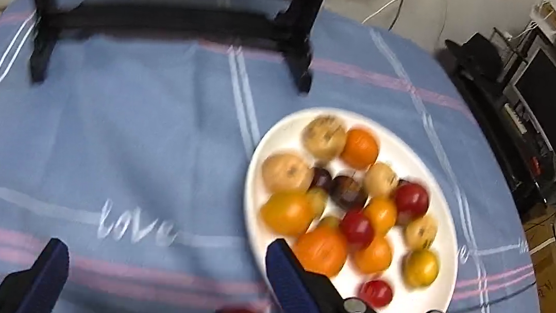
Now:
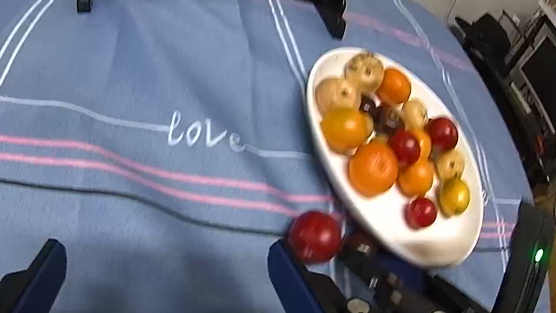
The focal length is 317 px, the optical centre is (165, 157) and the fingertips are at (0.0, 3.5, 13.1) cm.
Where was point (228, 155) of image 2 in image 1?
[155, 247]
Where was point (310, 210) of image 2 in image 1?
[236, 308]
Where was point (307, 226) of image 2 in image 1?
out of view
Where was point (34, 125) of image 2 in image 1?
out of view
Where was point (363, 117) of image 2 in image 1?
[311, 198]
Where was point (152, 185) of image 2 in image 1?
[79, 278]
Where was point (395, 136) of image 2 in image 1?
[348, 216]
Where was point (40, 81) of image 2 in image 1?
out of view
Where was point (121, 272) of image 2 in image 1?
out of view
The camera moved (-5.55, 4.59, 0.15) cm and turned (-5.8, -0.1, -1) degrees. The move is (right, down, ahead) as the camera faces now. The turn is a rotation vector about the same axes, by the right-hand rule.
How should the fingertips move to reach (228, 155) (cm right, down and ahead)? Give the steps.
In image 1: (155, 247)
Lens distortion: small
Without the rotation = (155, 247) rotated by (5.8, 0.1, 1) degrees = (155, 213)
Disparity in x = 155 − 228 = -73 px
Pixels from centre = 155 − 165 = -10 px
Depth = (focal length × move right − pixels from centre × move ahead) ÷ disparity = (317 × (-5.55) − (-10) × 0.15) ÷ (-73) = (-1759.35 − (-1.5)) ÷ (-73) = -1757.85 ÷ (-73) = 24.1 cm
Right of the camera = (x − centre x) × depth ÷ focal length = (228 − 165) × 24.1 ÷ 317 = 4.8 cm
Down from the camera = (y − centre y) × depth ÷ focal length = (155 − 157) × 24.1 ÷ 317 = -0.2 cm
From the fingertips = (right, down, depth) − fingertips = (4.8, -0.2, 24.1) − (0.0, 3.5, 13.1) = (4.8, -3.7, 11.0) cm
If I closed now, would that point be between the fingertips? no
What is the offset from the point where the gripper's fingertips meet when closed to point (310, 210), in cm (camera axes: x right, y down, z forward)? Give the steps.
In image 1: (236, 308)
Lens distortion: too large to triangulate
Estimated depth ≈ 20.4 cm
Right of the camera ≈ 10.2 cm
Down from the camera ≈ 3.8 cm
From the fingertips = (right, down, depth) − fingertips = (10.2, 3.8, 20.4) − (0.0, 3.5, 13.1) = (10.2, 0.3, 7.3) cm
If I closed now, would that point be between the fingertips? no
